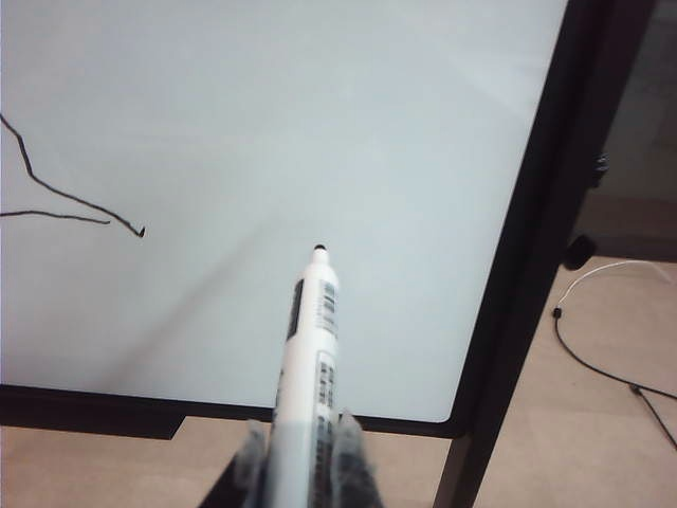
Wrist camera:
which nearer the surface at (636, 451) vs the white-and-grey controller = Not in this picture
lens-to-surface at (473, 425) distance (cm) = 39.0
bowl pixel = No bowl in view
